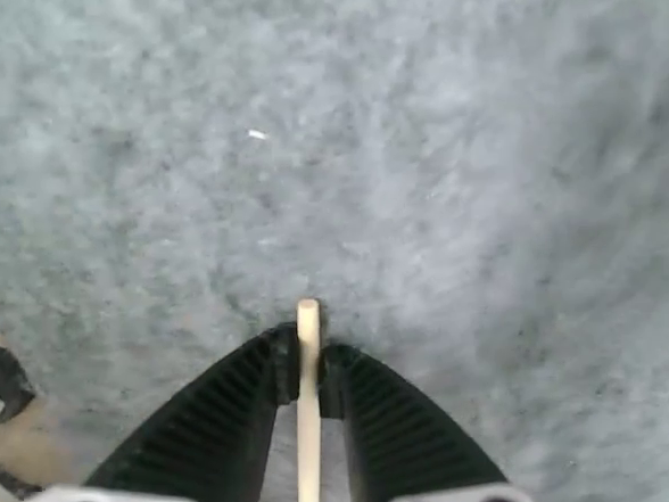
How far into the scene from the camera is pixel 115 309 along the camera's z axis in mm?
130

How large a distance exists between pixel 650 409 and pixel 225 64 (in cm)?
13.7

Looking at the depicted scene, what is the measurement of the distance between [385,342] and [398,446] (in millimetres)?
41

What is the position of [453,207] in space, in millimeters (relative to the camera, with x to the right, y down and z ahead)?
(26, -10, 114)

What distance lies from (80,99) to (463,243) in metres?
0.087

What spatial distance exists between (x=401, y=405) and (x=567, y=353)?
5.4 cm

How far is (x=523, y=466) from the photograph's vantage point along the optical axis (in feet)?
0.493

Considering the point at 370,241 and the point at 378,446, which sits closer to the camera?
the point at 378,446

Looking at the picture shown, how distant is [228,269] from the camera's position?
0.405 ft

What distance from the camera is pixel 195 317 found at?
13.0cm

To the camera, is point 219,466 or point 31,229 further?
point 31,229

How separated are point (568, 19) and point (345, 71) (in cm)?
4.2

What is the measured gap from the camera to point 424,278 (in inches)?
4.82

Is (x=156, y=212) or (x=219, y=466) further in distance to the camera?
(x=156, y=212)

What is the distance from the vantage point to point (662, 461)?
5.85 inches

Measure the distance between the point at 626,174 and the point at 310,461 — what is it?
107 mm

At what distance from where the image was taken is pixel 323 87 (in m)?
0.103

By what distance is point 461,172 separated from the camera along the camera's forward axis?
0.110 metres

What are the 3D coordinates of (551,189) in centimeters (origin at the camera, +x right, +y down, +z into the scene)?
(4.6, -1.3, 11.2)

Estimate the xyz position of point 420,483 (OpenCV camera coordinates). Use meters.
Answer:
(0.014, 0.037, 0.083)

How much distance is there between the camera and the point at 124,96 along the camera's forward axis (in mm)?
105
